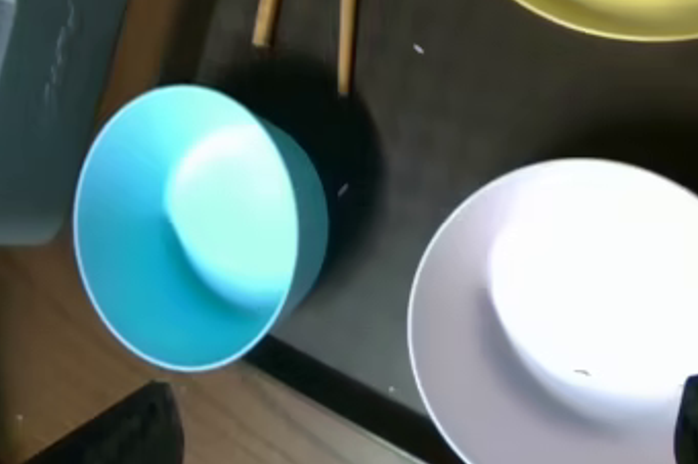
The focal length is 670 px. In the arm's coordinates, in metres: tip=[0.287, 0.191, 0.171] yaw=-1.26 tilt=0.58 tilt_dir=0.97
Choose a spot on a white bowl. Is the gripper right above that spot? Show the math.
White bowl: at (592, 293)
Spot straight below the gripper: (584, 295)
Error right in the image ≈ 0.003 m
Error up in the image ≈ 0.001 m
Image right, in the arm's axes = (cos(yaw), sin(yaw)) = (cos(-1.26), sin(-1.26)) = (0.306, -0.952)
Image up, in the arm's axes = (-sin(yaw), cos(yaw)) = (0.952, 0.306)
Move = error right × image right + error up × image up = 0.003 × (0.306, -0.952) + 0.001 × (0.952, 0.306) = (0.002, -0.003) m
Target = tip + move = (0.287, 0.191) + (0.002, -0.003) = (0.289, 0.188) m
Length of the move = √(0.002² + (-0.003)²) = 0.004 m
Lined up (within 0.02 m)? 0.004 < 0.02, so yes
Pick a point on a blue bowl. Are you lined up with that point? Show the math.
Blue bowl: at (201, 199)
Spot straight below the gripper: (584, 295)
Error right in the image ≈ -0.184 m
Error up in the image ≈ 0.037 m
Image right, in the arm's axes = (cos(yaw), sin(yaw)) = (cos(-1.26), sin(-1.26)) = (0.306, -0.952)
Image up, in the arm's axes = (-sin(yaw), cos(yaw)) = (0.952, 0.306)
Move = error right × image right + error up × image up = -0.184 × (0.306, -0.952) + 0.037 × (0.952, 0.306) = (-0.021, 0.186) m
Target = tip + move = (0.287, 0.191) + (-0.021, 0.186) = (0.266, 0.377) m
Length of the move = √((-0.021)² + 0.186²) = 0.187 m
Lined up (within 0.02 m)? 0.187 ≥ 0.02, so no
